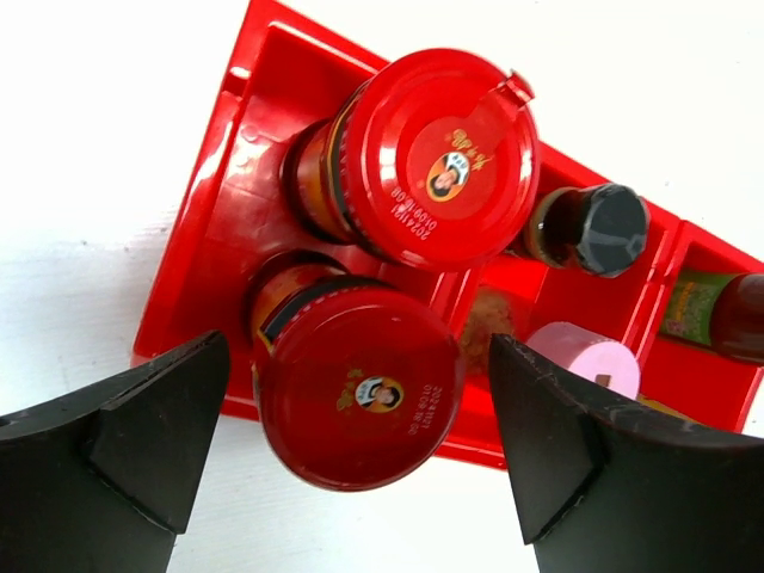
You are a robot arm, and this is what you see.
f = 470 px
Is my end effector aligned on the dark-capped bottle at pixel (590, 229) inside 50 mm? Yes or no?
no
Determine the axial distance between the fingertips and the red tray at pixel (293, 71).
roughly 112 mm
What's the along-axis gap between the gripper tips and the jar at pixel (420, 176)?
roughly 27 mm
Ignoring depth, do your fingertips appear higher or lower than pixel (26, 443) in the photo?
higher
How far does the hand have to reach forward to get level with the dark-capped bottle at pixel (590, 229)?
roughly 62 mm
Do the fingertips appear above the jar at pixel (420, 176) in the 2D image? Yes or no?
no
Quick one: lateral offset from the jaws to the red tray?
left 29 mm
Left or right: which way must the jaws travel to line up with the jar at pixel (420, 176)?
right
